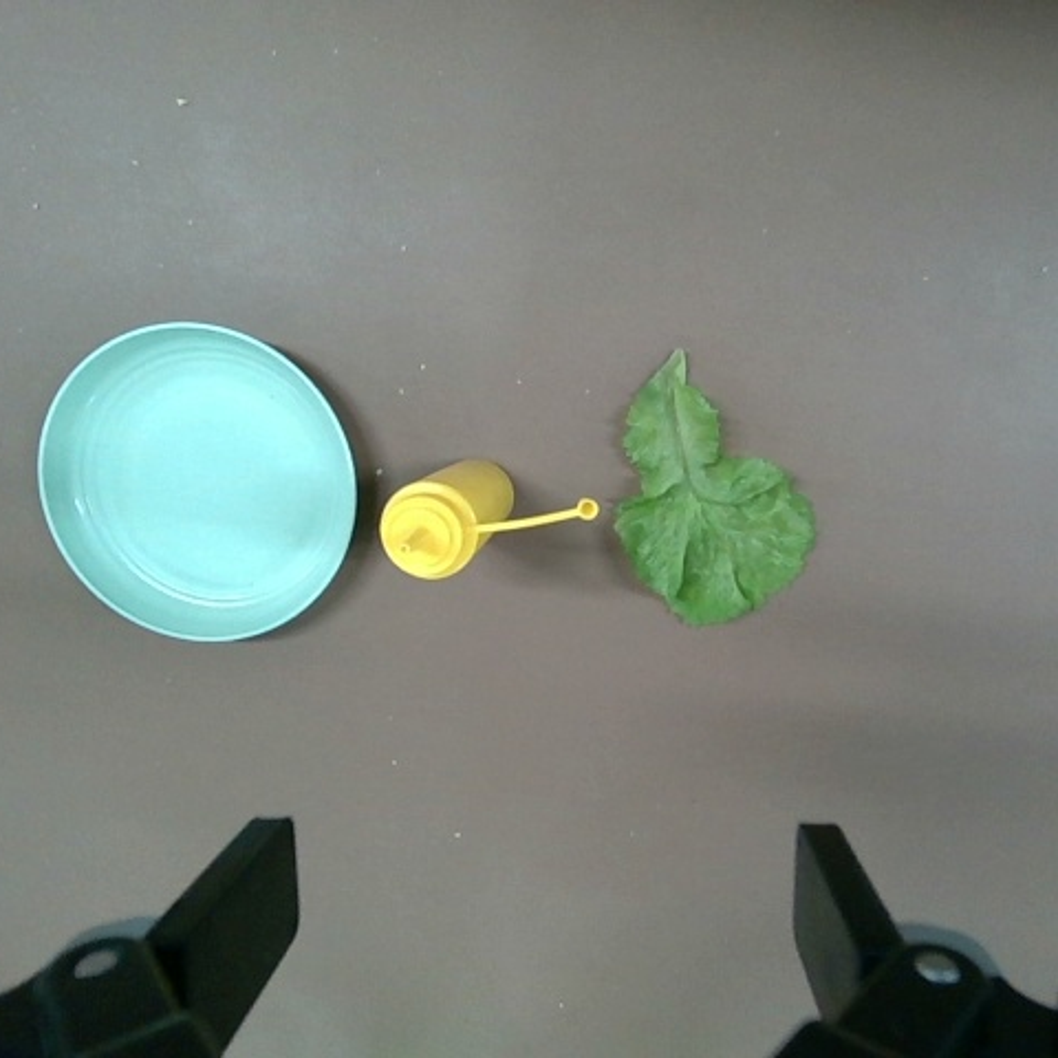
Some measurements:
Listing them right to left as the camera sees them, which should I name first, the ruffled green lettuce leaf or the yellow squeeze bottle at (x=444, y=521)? the ruffled green lettuce leaf
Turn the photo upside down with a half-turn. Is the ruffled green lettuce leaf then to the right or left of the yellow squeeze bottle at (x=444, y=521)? left
